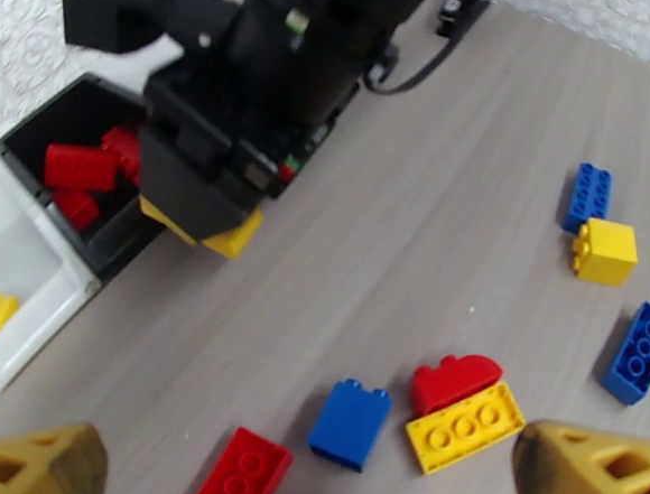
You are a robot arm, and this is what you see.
Along the camera's viewing axis, the black bin located at (37,137) is 35.8 centimetres out.
Along the camera's viewing axis, the point at (119,28) is 17.6 centimetres out.
The segment joining the black bin located at (37,137) and the point at (619,342) has a length of 50.3 centimetres.
Relative to the camera, the point at (245,263) sits at a depth of 33.0 centimetres.
The camera sees the point at (65,342) at a depth of 29.9 centimetres.
Relative to the camera, the point at (619,342) sits at a depth of 26.5 centimetres.
Out of the point at (434,154) and the point at (66,261), closest to the camera is the point at (66,261).
